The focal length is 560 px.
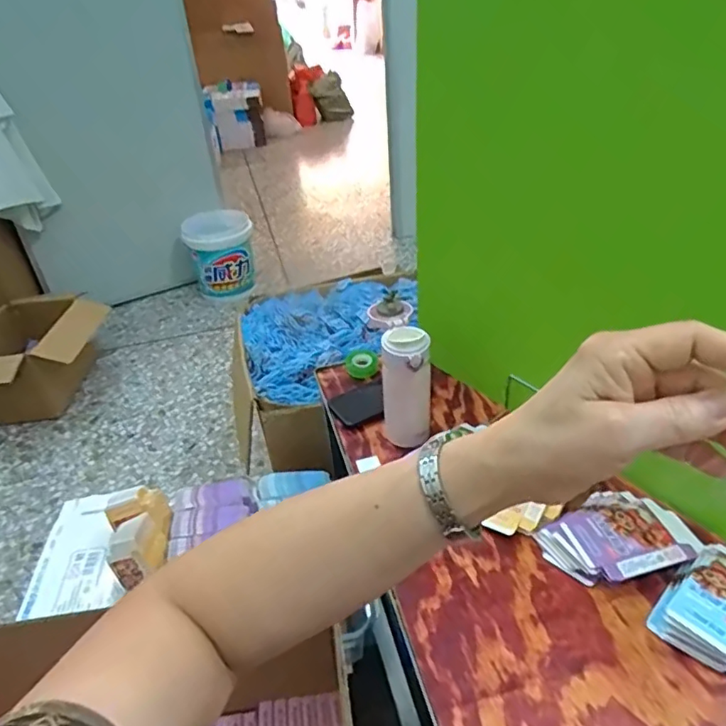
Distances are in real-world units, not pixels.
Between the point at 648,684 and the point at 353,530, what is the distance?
0.439 meters

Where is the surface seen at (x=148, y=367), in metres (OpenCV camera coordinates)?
(-0.818, 0.018, 2.139)

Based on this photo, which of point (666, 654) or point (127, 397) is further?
point (127, 397)

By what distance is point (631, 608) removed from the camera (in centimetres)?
61.2

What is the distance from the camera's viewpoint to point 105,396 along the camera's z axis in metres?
2.046

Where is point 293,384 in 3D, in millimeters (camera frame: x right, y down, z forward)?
(-143, 44, 1142)

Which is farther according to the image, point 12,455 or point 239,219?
point 239,219

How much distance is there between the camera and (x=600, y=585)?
636 millimetres

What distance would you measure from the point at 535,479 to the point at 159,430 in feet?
5.808

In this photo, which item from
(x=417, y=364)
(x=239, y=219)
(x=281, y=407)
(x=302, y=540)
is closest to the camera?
(x=302, y=540)

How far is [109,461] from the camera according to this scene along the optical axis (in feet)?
5.758

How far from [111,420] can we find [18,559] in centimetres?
55.0

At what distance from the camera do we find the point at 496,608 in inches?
24.54

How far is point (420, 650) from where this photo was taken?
591mm

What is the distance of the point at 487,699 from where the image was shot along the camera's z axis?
0.551m

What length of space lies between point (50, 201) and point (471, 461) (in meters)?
2.271

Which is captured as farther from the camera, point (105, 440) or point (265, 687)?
point (105, 440)

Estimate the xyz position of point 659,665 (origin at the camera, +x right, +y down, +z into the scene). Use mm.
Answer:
(299, 305, 564)

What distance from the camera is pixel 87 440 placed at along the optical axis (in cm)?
183.4

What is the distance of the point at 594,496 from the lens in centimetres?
72.7

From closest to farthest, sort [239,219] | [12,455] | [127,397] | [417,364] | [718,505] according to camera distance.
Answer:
[417,364], [718,505], [12,455], [127,397], [239,219]

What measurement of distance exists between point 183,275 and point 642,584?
8.475 feet

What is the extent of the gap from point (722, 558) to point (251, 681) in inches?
27.72
